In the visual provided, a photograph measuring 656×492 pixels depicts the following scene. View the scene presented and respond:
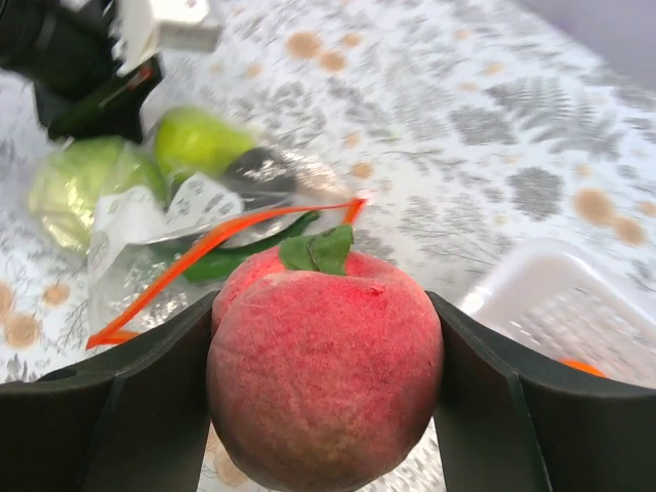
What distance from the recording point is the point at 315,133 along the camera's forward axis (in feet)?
1.385

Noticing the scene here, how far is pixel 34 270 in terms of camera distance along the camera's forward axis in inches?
14.19

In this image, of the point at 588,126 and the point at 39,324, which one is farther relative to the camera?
the point at 588,126

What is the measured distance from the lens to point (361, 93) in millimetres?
443

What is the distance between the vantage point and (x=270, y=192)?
0.335 m

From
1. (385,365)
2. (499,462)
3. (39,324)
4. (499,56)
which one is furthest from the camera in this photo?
(499,56)

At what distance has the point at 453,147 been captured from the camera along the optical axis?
1.391ft

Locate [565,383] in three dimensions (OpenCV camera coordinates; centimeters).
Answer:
(2.0, 1.1, 3.3)

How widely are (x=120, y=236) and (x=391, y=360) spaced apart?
22.3 cm

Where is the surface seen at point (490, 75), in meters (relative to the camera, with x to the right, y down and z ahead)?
(0.187, -0.202, 0.460)

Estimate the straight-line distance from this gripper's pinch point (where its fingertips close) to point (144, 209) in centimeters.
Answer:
17.3

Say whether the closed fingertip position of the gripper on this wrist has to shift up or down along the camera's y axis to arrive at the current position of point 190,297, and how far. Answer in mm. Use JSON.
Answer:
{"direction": "down", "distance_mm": 23}

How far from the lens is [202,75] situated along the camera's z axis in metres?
0.442

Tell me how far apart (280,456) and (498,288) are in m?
0.216

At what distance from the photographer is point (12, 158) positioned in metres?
0.398

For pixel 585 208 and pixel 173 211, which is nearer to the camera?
pixel 173 211

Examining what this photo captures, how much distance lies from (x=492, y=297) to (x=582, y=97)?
333mm

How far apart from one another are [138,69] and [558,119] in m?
0.421

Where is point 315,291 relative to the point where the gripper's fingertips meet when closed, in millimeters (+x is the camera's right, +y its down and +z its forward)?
(-2, -9, -49)

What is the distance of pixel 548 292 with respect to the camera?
29.8 cm

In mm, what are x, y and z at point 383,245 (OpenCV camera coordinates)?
(53, -5, 383)

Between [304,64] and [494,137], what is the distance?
0.225m

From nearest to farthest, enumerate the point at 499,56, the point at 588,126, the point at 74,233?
the point at 74,233 → the point at 588,126 → the point at 499,56

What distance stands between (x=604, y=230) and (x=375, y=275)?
0.385 metres

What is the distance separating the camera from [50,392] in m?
0.033

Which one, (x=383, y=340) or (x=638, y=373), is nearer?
(x=383, y=340)

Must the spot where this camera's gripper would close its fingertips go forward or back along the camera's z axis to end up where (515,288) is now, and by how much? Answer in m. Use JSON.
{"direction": "forward", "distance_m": 0.139}
